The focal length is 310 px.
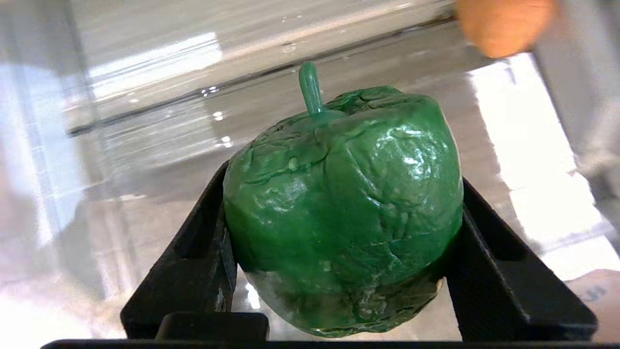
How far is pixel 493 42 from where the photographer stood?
0.226m

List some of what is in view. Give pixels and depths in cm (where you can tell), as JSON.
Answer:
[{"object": "fridge drawer", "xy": [160, 146]}, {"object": "glossy green bell pepper", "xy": [339, 194]}, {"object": "small round orange fruit", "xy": [503, 24], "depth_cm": 21.6}]
